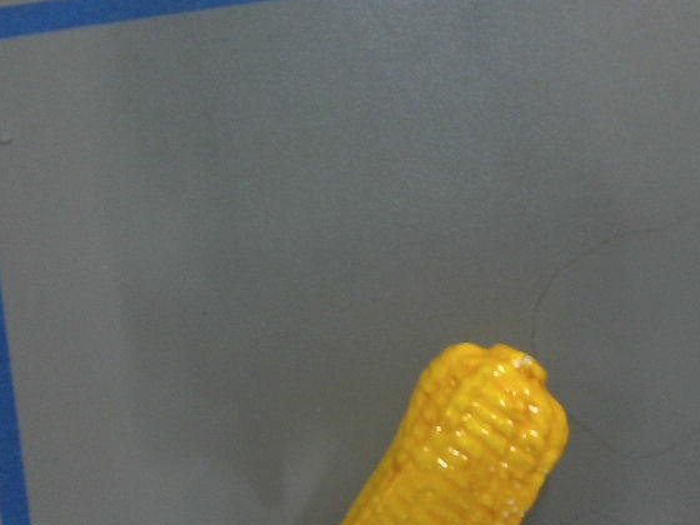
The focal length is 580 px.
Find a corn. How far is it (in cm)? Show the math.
Location: (468, 463)
Opposite edges: (391, 446), (520, 519)
Size in pixels = sqrt((520 - 391)^2 + (519 - 446)^2) = 148 px
True size ≈ 3.8 cm
Depth = focal length * true size / size in pixels = 580 * 3.8 / 148 = 14.9 cm
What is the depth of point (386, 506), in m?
0.148
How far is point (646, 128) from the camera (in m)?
0.181
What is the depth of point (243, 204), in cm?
18.4
